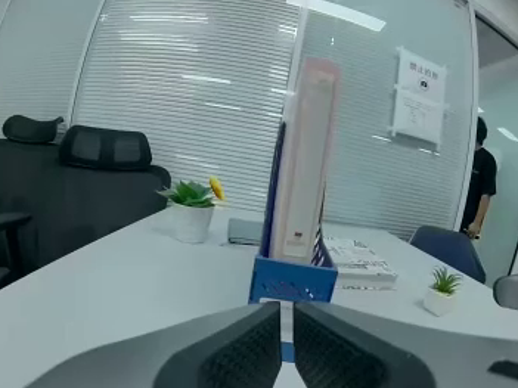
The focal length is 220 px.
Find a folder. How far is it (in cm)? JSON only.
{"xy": [313, 137], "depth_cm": 19.4}
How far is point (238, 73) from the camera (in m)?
0.901
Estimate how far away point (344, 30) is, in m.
0.930
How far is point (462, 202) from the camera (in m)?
1.123
